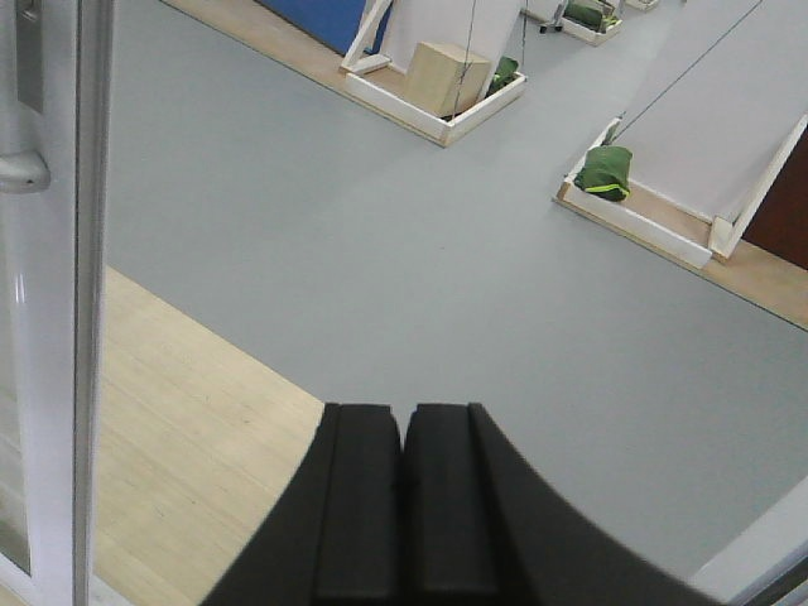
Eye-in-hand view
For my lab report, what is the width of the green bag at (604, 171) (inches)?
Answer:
Somewhere near 7.9 in.
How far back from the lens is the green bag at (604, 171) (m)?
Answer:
It's about 2.481 m away.
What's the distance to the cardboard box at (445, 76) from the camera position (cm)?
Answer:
That's 255.6 cm.
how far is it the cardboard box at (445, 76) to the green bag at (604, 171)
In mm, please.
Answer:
They're about 741 mm apart.
